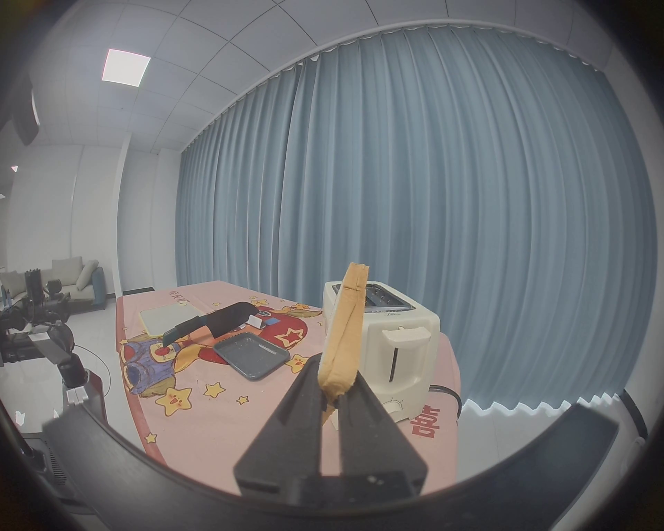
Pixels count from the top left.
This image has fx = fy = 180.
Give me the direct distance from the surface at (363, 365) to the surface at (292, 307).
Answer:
50.4 cm
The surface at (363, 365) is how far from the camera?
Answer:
17.4 cm
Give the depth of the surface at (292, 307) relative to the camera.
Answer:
64.3 cm
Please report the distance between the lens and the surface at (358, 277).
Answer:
9.6 cm
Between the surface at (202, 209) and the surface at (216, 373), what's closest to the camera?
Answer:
the surface at (216, 373)
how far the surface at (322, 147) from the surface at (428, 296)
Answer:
119.7 cm
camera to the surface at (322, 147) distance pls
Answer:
114.1 cm
